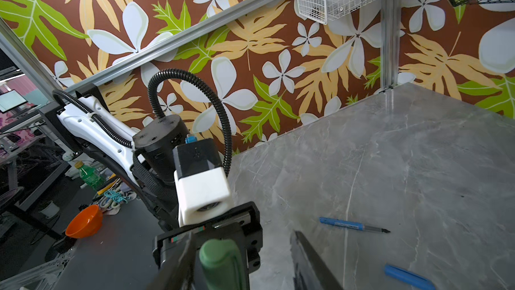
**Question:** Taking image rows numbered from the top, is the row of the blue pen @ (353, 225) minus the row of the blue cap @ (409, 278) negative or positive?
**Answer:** Negative

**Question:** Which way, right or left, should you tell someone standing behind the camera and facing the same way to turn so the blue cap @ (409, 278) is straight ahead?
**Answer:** Right

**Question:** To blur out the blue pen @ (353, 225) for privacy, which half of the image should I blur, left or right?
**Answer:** Right

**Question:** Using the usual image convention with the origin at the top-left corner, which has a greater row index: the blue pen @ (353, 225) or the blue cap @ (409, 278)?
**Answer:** The blue cap

